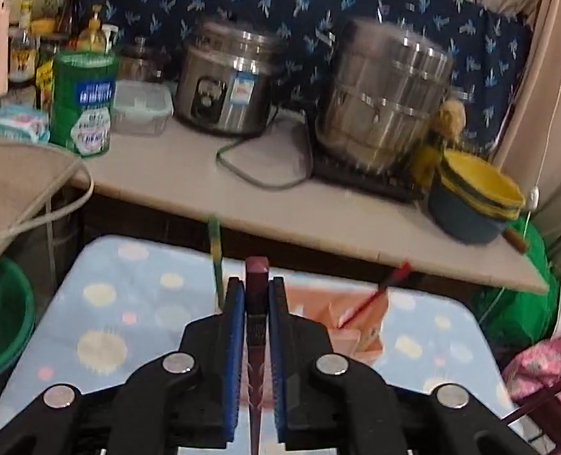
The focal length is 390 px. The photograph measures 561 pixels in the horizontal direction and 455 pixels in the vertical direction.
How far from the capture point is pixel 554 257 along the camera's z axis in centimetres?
121.7

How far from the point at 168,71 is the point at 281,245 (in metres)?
0.621

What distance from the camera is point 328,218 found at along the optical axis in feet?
2.458

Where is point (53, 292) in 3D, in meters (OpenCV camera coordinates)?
(-0.491, 0.155, 0.742)

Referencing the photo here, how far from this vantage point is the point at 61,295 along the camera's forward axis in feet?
1.507

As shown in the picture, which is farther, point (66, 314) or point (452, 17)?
point (452, 17)

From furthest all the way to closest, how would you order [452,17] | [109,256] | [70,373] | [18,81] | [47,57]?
[452,17] → [47,57] → [18,81] → [109,256] → [70,373]

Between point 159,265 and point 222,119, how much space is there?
0.427m

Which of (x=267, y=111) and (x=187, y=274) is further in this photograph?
(x=267, y=111)

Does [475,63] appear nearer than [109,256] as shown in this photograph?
No

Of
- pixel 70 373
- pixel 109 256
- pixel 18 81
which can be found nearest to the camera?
pixel 70 373

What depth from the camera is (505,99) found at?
1.010 meters

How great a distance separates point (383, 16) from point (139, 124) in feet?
2.445

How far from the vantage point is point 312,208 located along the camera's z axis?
2.496ft

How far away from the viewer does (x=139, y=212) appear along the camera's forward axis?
30.93 inches

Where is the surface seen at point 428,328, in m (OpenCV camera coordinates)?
(0.248, 0.172, 0.606)

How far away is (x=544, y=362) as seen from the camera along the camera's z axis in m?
0.889

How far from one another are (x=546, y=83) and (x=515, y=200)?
1.444ft

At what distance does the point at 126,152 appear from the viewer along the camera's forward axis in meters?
0.719

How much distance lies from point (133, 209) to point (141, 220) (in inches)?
1.14

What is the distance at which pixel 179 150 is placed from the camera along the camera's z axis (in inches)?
31.18

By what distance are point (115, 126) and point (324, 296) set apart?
60.3cm

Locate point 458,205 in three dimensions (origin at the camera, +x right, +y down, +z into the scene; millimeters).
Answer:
(390, -41, 789)
